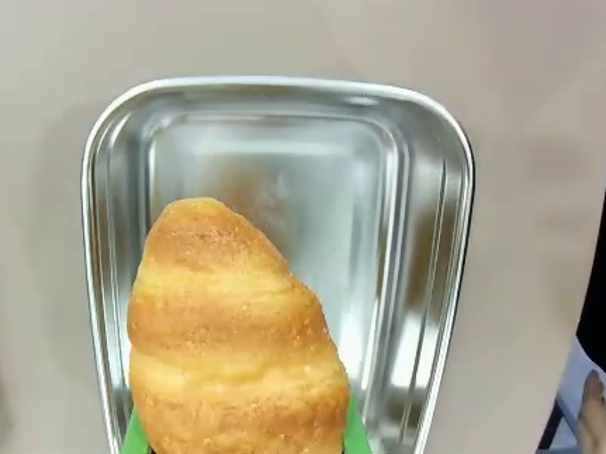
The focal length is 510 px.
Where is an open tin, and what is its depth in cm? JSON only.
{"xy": [426, 215], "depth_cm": 19.0}
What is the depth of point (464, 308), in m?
0.233
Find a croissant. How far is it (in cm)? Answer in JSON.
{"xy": [236, 384], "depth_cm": 10.6}
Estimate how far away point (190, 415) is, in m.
0.104
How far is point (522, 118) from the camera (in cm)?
20.0
